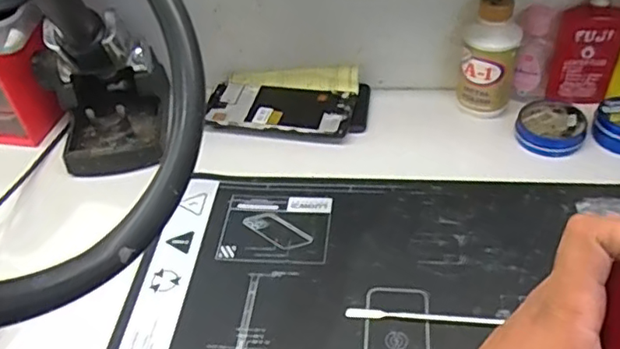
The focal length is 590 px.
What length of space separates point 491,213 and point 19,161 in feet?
1.53

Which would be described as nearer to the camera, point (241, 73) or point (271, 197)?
point (271, 197)

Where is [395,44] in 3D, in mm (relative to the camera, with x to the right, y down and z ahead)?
(94, -144, 656)

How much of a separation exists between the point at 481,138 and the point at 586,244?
1.358 ft

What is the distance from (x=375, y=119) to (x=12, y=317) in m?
0.49

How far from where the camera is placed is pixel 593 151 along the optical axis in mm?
556

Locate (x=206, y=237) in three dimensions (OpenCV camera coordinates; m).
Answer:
(-0.089, 0.054, 0.508)

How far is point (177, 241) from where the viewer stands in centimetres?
50.5

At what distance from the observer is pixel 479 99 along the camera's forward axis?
572mm

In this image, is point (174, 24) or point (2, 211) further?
point (2, 211)

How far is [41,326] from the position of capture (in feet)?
3.64

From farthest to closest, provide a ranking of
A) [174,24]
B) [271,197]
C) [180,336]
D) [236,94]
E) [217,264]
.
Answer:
[236,94], [271,197], [217,264], [180,336], [174,24]

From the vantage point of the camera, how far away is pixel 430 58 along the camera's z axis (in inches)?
25.65

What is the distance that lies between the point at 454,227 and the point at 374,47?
0.810 feet

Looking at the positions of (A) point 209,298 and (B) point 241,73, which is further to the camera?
(B) point 241,73

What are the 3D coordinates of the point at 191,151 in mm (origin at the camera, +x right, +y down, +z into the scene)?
(-56, -11, 278)

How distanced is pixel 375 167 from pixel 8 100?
1.263 feet

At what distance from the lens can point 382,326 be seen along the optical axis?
43.7cm

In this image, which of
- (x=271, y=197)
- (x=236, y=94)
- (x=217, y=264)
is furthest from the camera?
(x=236, y=94)

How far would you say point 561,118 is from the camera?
0.57 m

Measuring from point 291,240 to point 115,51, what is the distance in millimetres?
237

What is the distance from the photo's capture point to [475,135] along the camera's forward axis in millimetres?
677

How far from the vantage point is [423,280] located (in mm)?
468
